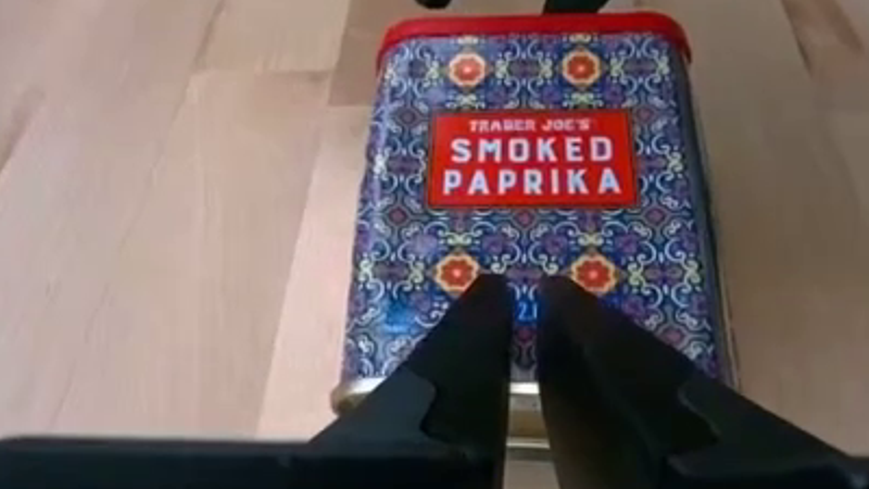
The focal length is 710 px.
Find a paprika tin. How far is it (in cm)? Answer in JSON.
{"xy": [531, 201], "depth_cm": 11.4}
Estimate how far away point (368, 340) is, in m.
0.105
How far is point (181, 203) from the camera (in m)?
0.179
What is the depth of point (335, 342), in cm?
15.4
